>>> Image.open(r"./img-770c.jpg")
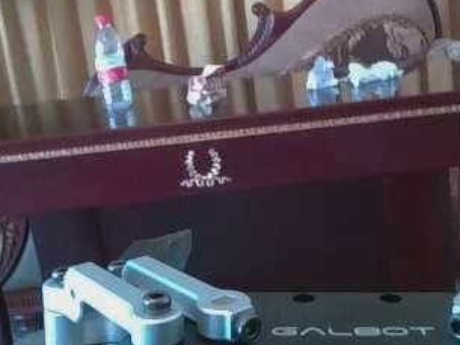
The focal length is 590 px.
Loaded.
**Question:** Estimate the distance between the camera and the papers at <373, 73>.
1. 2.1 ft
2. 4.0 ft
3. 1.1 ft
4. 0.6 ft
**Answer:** 2

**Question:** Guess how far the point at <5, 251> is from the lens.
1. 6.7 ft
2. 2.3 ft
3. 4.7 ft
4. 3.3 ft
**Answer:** 1

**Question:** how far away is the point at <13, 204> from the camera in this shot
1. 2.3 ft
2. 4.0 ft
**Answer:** 2

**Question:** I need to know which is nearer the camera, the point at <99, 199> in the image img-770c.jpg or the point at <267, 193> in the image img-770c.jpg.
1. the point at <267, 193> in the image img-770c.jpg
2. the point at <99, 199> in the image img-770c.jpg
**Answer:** 2

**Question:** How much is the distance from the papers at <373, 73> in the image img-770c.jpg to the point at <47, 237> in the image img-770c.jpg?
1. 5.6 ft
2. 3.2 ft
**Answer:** 2

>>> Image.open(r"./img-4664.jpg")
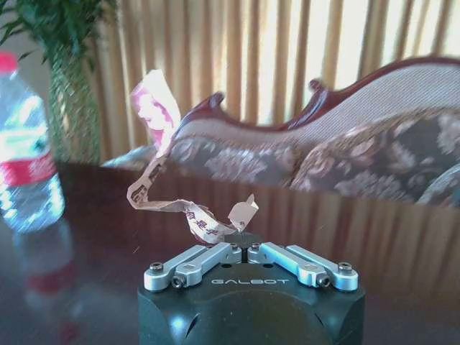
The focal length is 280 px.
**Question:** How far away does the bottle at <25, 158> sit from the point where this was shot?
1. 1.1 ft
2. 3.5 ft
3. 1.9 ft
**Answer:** 1

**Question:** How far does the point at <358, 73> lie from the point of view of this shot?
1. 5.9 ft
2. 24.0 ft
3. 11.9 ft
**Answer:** 1

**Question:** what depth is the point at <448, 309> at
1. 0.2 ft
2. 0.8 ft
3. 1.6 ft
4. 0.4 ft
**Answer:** 2

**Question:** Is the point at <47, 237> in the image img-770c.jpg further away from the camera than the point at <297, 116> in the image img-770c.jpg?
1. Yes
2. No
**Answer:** 1

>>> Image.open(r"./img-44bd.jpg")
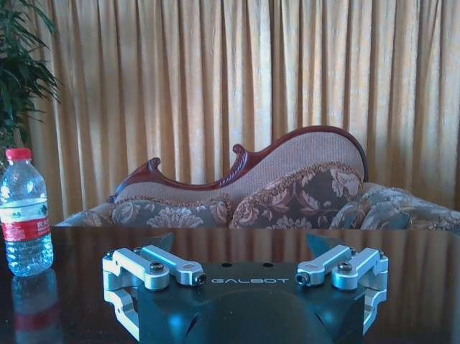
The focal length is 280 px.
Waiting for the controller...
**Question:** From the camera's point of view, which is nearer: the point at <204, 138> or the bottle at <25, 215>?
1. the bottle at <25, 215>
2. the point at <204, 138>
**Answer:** 1

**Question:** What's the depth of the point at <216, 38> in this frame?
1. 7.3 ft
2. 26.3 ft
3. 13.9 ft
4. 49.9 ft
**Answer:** 1

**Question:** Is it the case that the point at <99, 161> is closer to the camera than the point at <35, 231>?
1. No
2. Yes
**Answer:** 1

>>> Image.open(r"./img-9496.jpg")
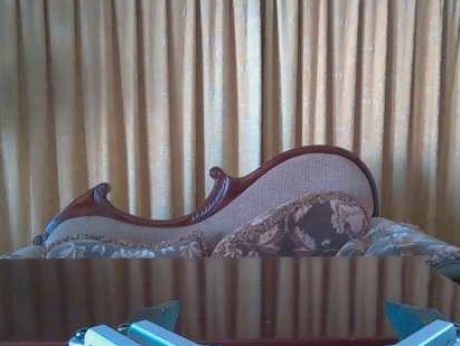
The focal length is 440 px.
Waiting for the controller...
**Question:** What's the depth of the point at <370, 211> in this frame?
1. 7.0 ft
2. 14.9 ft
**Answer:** 1

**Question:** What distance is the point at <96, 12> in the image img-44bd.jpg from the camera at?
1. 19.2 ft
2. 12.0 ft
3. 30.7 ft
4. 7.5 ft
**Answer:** 4

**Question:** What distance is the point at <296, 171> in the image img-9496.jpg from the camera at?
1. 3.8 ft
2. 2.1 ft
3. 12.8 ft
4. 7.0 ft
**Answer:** 4

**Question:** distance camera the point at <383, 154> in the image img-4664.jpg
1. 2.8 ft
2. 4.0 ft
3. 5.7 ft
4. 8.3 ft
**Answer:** 2

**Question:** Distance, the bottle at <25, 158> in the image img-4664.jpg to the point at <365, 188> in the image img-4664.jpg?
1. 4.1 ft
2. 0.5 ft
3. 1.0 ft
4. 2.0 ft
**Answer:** 1

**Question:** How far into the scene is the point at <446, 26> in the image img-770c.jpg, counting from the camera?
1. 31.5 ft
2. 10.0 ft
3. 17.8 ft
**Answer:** 2

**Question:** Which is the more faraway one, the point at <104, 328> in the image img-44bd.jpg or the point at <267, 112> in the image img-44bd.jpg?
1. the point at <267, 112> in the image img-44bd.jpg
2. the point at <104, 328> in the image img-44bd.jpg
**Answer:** 1

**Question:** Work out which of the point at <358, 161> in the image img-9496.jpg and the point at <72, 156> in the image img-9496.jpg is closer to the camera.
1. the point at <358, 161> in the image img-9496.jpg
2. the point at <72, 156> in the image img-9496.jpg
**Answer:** 1

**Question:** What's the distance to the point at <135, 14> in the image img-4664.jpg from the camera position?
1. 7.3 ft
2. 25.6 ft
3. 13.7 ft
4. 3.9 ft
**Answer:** 1

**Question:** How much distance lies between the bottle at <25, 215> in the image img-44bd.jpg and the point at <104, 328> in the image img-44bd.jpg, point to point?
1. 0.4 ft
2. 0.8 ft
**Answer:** 2

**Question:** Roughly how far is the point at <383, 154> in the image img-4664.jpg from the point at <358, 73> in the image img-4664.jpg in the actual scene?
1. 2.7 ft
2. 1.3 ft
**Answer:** 1

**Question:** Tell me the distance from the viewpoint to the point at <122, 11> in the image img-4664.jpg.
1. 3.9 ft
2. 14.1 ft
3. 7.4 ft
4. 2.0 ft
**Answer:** 3

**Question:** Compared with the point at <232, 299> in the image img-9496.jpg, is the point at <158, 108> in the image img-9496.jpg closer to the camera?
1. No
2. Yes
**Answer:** 1

